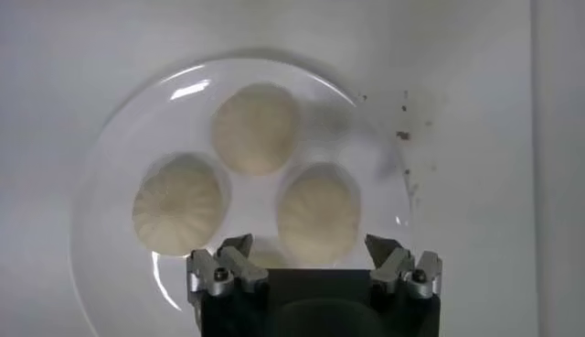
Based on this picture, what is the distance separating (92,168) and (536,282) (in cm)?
44.9

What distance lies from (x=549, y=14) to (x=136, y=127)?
0.426 meters

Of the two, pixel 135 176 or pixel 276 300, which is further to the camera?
pixel 135 176

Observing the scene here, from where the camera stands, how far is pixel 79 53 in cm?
27.6

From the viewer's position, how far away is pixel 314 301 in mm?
137

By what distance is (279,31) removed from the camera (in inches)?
11.33

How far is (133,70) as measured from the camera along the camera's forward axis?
27.8cm

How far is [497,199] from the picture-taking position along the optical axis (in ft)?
0.986

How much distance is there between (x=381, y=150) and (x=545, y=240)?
0.652 ft

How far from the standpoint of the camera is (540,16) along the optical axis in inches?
12.04

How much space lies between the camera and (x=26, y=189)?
10.63 inches

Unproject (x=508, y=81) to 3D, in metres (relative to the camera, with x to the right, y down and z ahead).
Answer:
(0.217, -0.090, 0.303)

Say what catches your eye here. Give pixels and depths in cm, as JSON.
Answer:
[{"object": "plate", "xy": [119, 137], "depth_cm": 27.2}]

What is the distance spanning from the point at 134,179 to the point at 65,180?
6.4 cm

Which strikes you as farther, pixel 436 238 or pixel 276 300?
pixel 436 238

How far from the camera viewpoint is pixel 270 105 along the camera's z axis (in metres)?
0.270

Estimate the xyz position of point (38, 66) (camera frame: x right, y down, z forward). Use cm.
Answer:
(-23.7, -9.5, 27.4)
